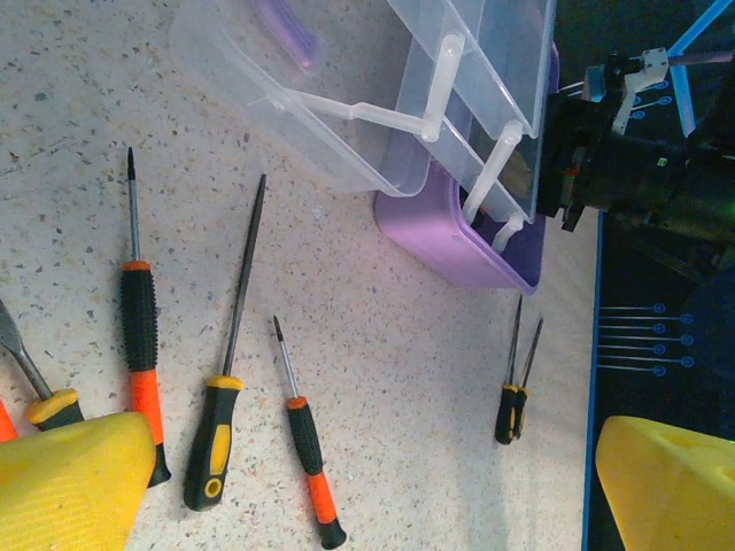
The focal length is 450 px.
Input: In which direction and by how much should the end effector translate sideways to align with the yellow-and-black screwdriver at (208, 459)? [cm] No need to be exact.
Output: 8cm left, approximately.
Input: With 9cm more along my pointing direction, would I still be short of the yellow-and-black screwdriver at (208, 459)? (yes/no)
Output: No.
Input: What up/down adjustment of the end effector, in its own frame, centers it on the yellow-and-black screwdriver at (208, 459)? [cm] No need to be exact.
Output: Shift 10cm down.
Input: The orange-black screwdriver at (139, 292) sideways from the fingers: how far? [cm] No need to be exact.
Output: Maybe 10cm left.
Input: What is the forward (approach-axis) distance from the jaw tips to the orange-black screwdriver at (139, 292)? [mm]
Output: That'd be 94mm.
